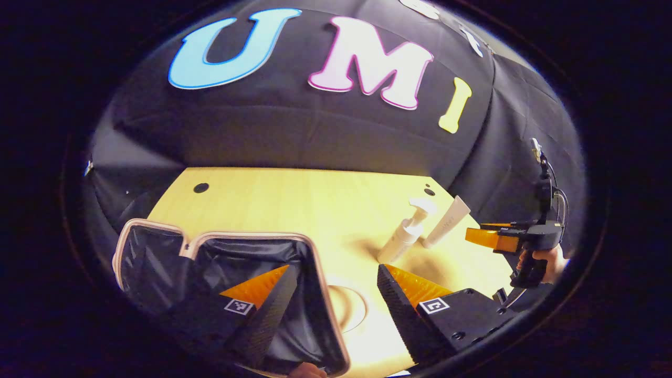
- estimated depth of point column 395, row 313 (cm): 8.0
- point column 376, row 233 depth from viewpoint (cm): 42.5
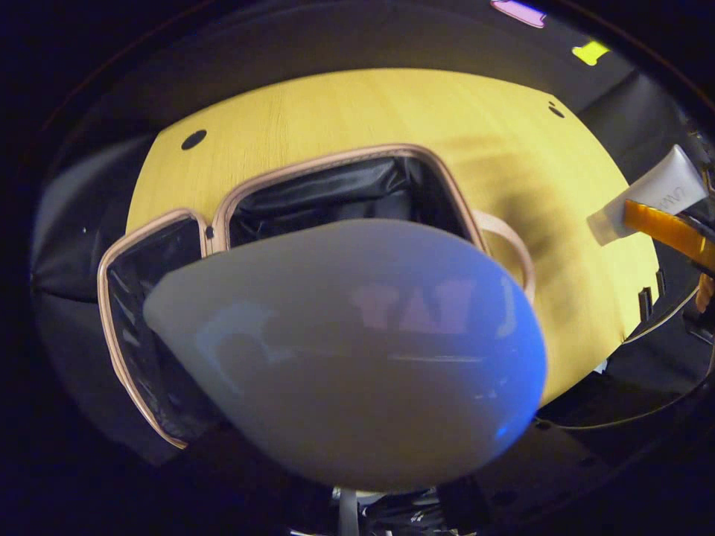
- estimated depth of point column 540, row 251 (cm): 27.3
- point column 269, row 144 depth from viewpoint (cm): 29.2
